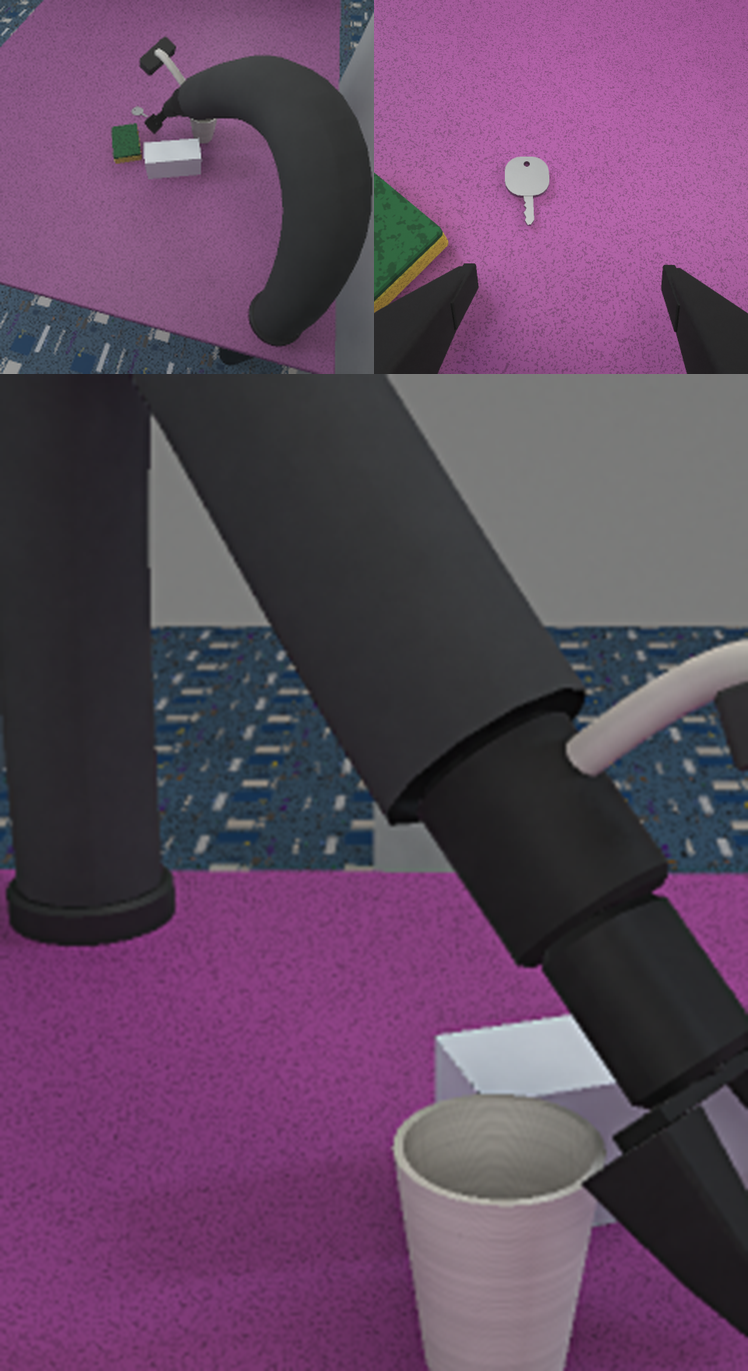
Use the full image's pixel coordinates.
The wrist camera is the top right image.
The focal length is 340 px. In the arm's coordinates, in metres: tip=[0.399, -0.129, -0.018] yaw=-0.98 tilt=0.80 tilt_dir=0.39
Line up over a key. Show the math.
Key: at (527, 182)
Where the gripper would land if lowered vertically: (558, 290)
Offset right in the image ≈ -0.024 m
Offset up in the image ≈ 0.065 m
Image right, in the arm's axes = (cos(yaw), sin(yaw)) = (cos(-0.98), sin(-0.98)) = (0.557, -0.830)
Image up, in the arm's axes = (-sin(yaw), cos(yaw)) = (0.830, 0.557)
Move = offset right × image right + offset up × image up = -0.024 × (0.557, -0.830) + 0.065 × (0.830, 0.557) = (0.041, 0.056) m
Goal = tip + move = (0.399, -0.129) + (0.041, 0.056) = (0.440, -0.073) m
Length of the move = √(0.041² + 0.056²) = 0.069 m
Lined up already (within 0.02 m)? 0.069 ≥ 0.02, so no
